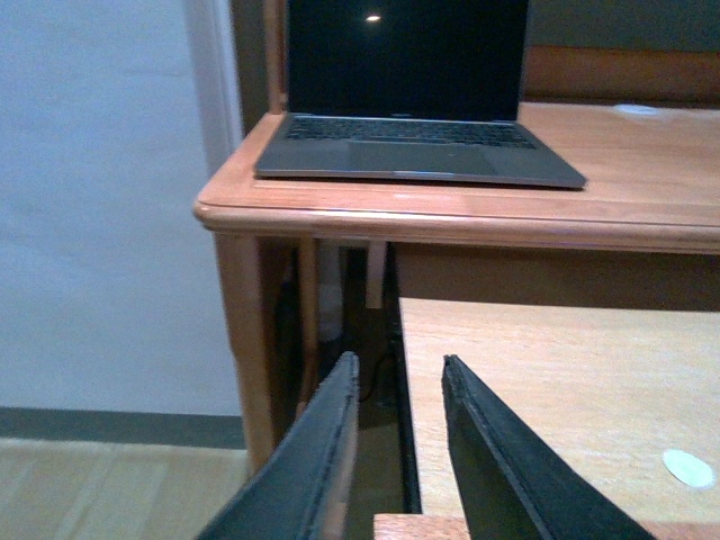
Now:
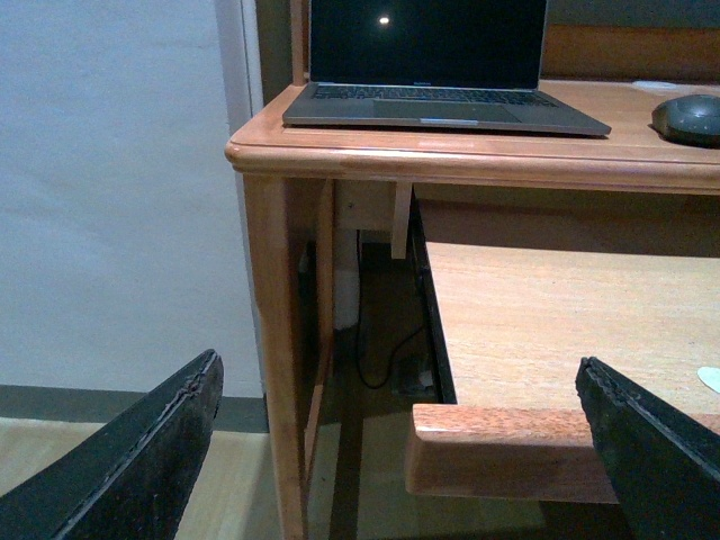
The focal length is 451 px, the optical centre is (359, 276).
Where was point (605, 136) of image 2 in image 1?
[583, 188]
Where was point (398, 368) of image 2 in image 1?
[384, 379]
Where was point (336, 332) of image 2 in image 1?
[321, 346]
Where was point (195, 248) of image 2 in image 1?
[174, 272]
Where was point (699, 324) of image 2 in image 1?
[667, 396]
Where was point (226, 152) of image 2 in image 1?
[195, 211]
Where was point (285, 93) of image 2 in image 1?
[261, 125]
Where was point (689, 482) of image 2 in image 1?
on the gripper
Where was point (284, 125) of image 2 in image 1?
[256, 177]
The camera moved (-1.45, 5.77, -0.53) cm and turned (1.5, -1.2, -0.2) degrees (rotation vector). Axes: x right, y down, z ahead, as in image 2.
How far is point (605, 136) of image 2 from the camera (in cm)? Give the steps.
Same point in image 1: (583, 188)
Lens distortion: small
Corrected for the turn = (583, 188) rotated by (-1.5, 1.2, 0.2) degrees = (594, 200)
Disparity in y = 200 - 136 = 64 px
Pixels from centre = 200 - 276 = -76 px
Depth = (focal length * move down - pixels from centre * move ahead) / disparity = (451 * 5.77 - (-76) * (-0.53)) / 64 = (2602.27 - 40.28) / 64 = 2561.99 / 64 = 40.0 cm
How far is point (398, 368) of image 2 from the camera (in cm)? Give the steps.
Same point in image 1: (384, 379)
Lens distortion: small
Corrected for the turn = (384, 379) rotated by (-1.5, 1.2, 0.2) degrees = (393, 392)
Disparity in y = 392 - 368 = 24 px
Pixels from centre = 392 - 276 = 116 px
Depth = (focal length * move down - pixels from centre * move ahead) / disparity = (451 * 5.77 - 116 * (-0.53)) / 24 = (2602.27 - (-61.48)) / 24 = 2663.75 / 24 = 111.0 cm
